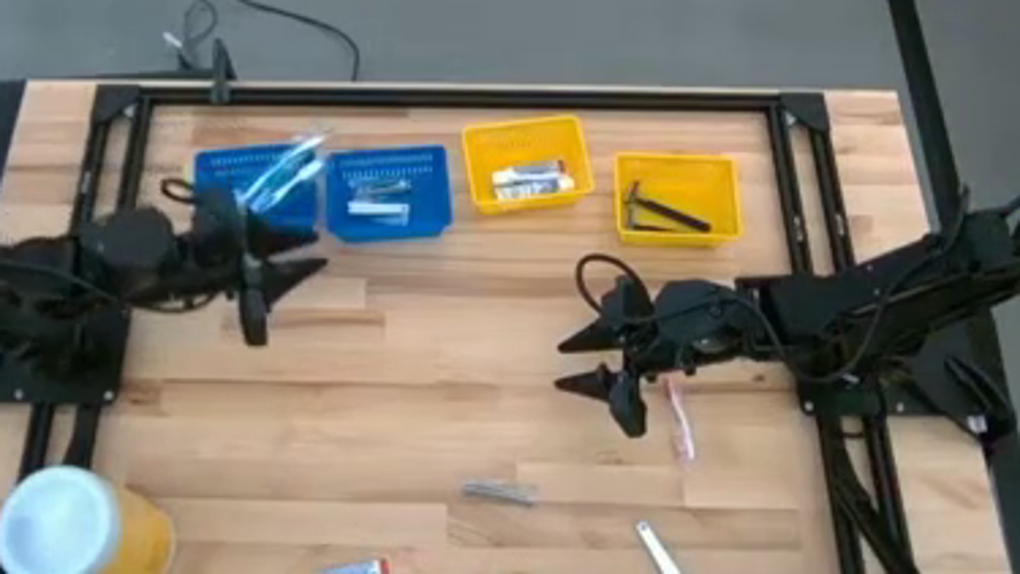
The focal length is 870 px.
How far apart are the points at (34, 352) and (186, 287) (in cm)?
21.5
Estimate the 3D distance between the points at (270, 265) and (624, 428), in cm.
38.6
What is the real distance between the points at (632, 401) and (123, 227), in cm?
50.4
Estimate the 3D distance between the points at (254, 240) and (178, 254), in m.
0.087
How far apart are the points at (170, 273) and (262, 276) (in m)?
0.089
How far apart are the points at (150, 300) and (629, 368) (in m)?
0.486
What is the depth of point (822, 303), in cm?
80.0
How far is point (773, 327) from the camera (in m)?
0.829
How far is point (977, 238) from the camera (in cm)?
70.4
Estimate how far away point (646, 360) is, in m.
0.890
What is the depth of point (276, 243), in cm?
90.7
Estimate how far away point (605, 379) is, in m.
0.885
